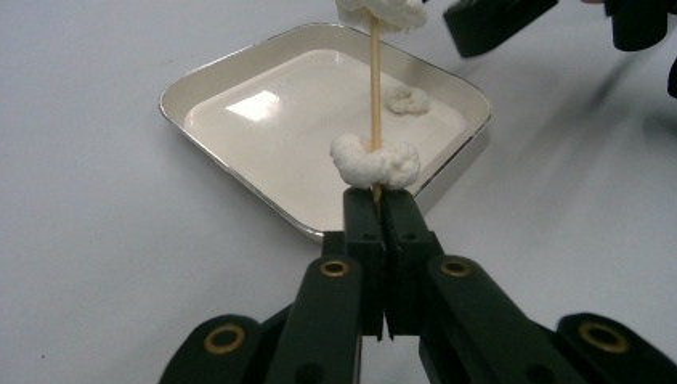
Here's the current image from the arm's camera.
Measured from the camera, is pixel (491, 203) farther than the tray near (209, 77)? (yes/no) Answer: no
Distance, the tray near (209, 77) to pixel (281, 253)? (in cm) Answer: I'd say 12.6 cm.
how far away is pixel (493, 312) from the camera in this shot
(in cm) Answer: It's about 5.8 cm away.
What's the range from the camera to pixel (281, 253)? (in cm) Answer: 15.2 cm from the camera.
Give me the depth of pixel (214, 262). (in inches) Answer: The camera is 5.8 in from pixel (214, 262).
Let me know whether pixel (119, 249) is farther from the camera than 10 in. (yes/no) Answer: no
